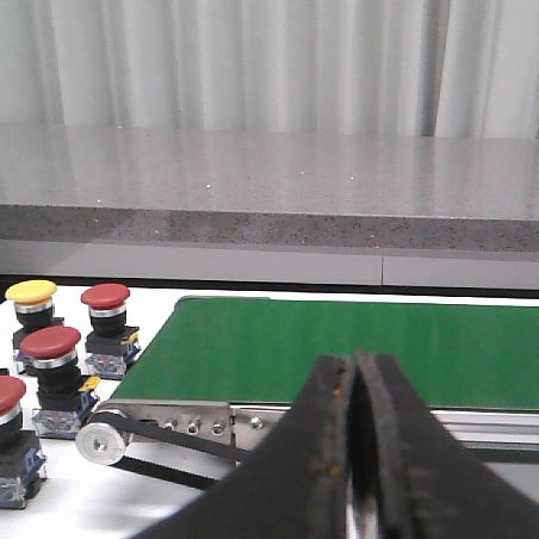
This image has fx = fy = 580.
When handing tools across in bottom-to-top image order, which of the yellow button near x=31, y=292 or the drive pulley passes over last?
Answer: the yellow button
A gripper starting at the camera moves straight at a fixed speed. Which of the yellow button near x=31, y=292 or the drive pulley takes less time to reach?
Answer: the drive pulley
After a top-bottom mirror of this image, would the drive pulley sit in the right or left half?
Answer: left
